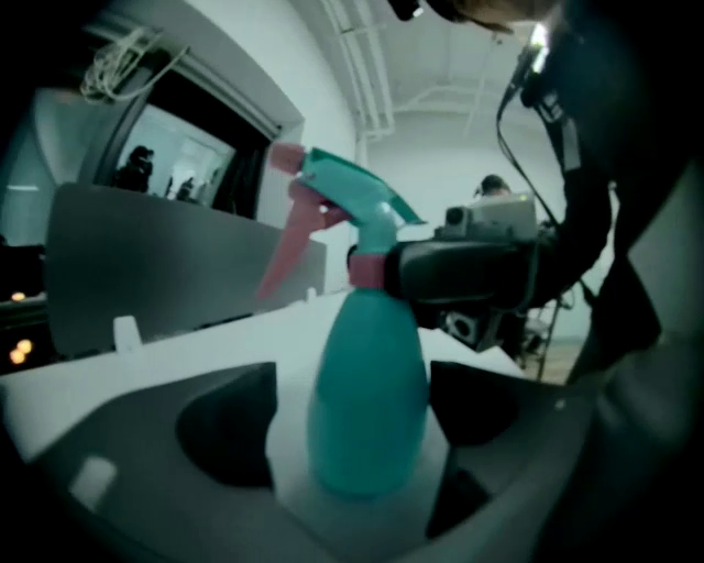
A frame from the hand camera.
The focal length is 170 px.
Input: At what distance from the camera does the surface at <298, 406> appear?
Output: Roughly 5.6 inches from the viewpoint.
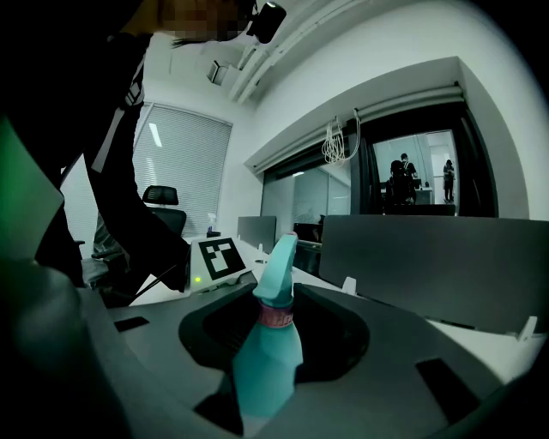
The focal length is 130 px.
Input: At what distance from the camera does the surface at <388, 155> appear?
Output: Roughly 29.1 inches from the viewpoint.
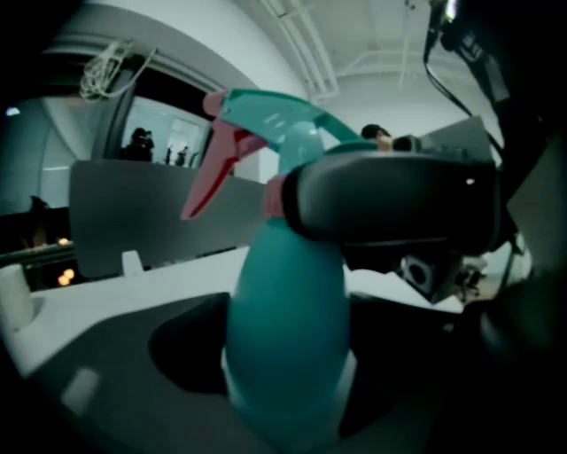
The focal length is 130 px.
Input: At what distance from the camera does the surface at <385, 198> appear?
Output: Roughly 1.7 inches from the viewpoint.
